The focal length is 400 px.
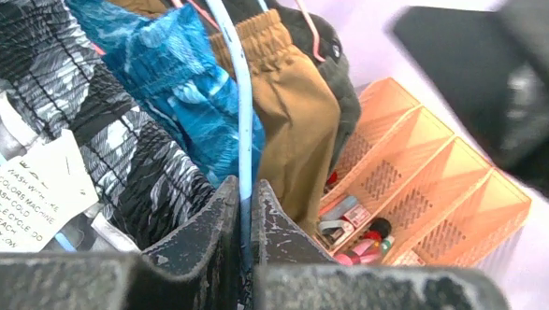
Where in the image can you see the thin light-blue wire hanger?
(241, 79)

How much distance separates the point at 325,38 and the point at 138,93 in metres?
0.174

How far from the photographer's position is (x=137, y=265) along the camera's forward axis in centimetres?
3.7

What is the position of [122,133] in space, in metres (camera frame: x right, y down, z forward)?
(-0.068, -0.009, 0.177)

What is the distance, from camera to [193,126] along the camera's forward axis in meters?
0.258

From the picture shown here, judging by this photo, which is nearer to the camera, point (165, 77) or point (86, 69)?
point (86, 69)

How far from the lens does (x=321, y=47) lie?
1.146ft

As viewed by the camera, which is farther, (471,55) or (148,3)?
(148,3)

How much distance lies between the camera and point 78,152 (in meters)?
0.171

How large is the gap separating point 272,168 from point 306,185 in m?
0.050

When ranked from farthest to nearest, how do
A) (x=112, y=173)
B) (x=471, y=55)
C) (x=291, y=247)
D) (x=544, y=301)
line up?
(x=544, y=301) → (x=112, y=173) → (x=471, y=55) → (x=291, y=247)

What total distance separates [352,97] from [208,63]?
0.169 m

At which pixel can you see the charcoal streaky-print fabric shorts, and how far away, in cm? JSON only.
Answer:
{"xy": [49, 62], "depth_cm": 17.1}

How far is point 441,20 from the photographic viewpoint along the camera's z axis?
0.145 m

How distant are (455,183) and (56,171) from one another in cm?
71.0

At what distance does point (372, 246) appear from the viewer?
2.507 feet

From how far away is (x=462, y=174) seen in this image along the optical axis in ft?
2.383

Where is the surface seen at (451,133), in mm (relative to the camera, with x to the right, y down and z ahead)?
(314, -38, 719)

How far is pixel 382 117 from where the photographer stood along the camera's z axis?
2.556 ft
